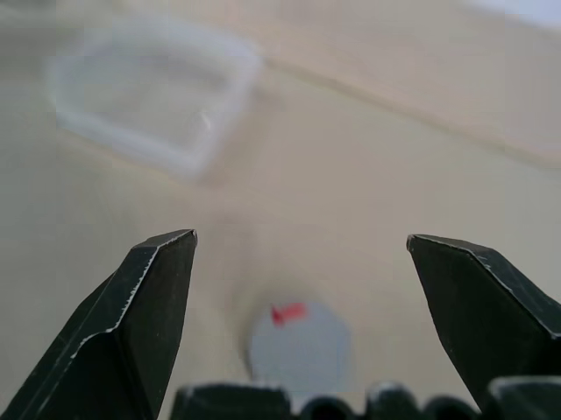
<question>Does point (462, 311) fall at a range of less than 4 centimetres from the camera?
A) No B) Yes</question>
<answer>A</answer>
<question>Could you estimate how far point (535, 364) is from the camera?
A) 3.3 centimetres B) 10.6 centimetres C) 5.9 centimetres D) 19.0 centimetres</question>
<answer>C</answer>
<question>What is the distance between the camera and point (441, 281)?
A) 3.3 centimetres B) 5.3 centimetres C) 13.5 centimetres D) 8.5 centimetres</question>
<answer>D</answer>
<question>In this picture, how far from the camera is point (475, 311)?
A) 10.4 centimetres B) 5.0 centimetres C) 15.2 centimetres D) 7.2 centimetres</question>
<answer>D</answer>
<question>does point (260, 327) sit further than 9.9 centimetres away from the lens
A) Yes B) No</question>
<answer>A</answer>
